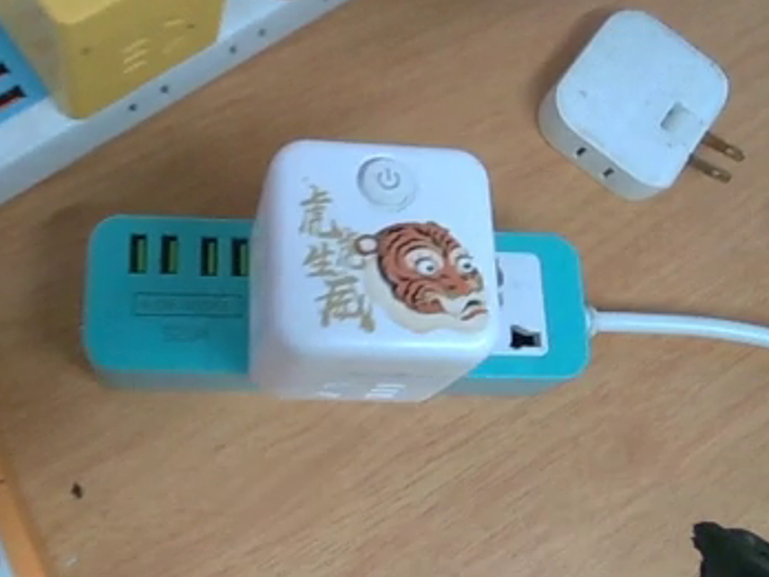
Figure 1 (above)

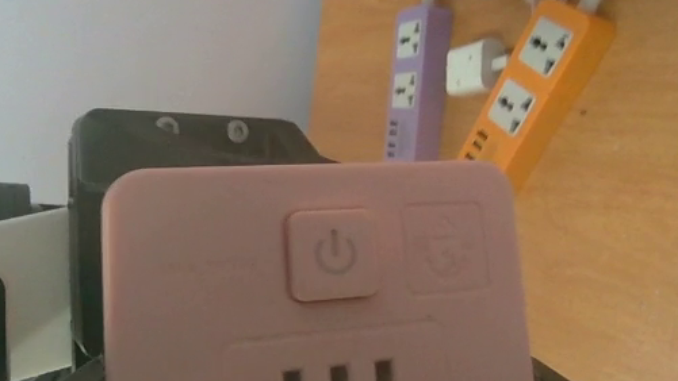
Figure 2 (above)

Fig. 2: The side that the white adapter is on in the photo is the right.
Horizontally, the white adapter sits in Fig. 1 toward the right.
